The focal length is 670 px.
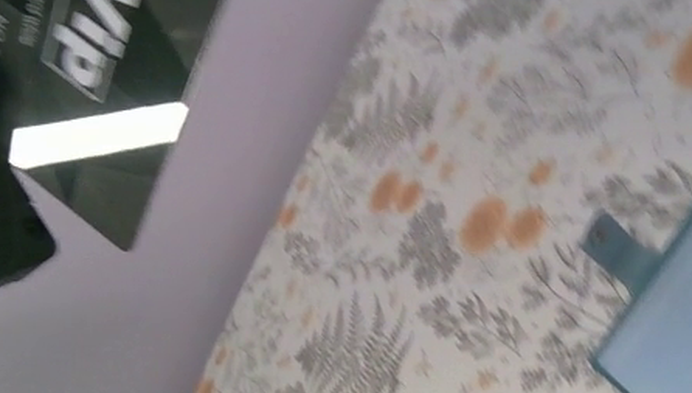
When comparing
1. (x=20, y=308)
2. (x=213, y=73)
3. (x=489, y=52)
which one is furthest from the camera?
(x=213, y=73)

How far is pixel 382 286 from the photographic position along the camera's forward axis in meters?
0.514

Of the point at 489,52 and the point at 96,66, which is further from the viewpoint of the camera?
the point at 489,52

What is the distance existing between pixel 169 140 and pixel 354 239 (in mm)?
453

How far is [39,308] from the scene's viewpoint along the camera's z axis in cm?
69.5

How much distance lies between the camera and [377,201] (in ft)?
1.903

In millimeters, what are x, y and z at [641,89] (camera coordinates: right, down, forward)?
(173, -62, 381)

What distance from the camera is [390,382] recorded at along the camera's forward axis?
45.1cm

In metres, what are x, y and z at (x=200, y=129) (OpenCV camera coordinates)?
(-0.155, -0.070, 0.750)

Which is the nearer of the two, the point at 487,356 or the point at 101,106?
the point at 101,106

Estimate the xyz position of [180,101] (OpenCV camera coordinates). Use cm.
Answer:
(-3.1, -1.8, 13.3)

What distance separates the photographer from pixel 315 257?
63.1 cm

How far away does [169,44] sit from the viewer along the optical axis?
0.130 metres

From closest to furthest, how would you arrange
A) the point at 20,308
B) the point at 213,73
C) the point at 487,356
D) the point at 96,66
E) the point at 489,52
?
1. the point at 96,66
2. the point at 487,356
3. the point at 489,52
4. the point at 20,308
5. the point at 213,73

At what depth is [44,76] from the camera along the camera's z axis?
0.482 feet

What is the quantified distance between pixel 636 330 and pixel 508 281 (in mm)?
112

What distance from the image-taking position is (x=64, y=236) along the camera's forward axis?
70.1 centimetres

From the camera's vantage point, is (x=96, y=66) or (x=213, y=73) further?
(x=213, y=73)

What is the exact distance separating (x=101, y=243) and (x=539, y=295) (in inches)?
19.72

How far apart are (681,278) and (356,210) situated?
0.351m

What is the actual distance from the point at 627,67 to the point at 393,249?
0.716ft

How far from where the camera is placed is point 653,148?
352 millimetres

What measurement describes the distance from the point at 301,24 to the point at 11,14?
25.98 inches
